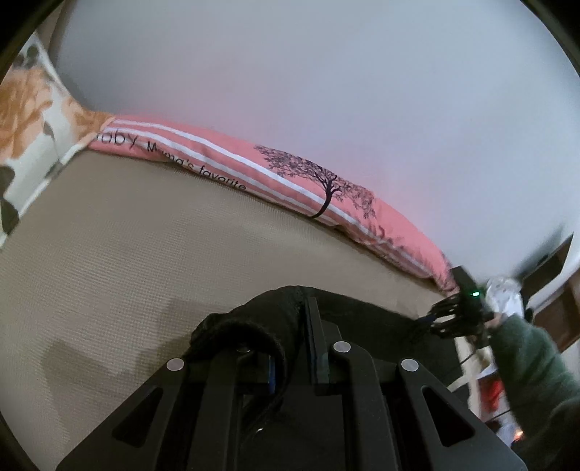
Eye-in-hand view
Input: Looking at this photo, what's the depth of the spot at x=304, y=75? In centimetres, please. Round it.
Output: 34 centimetres
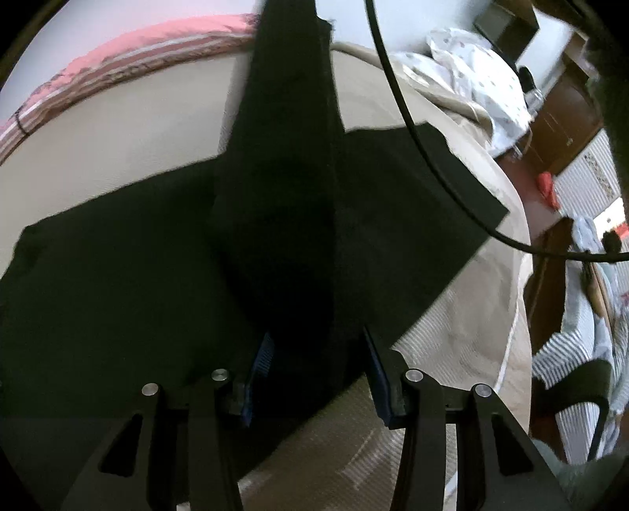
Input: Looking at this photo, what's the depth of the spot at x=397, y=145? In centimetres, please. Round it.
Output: 26 centimetres
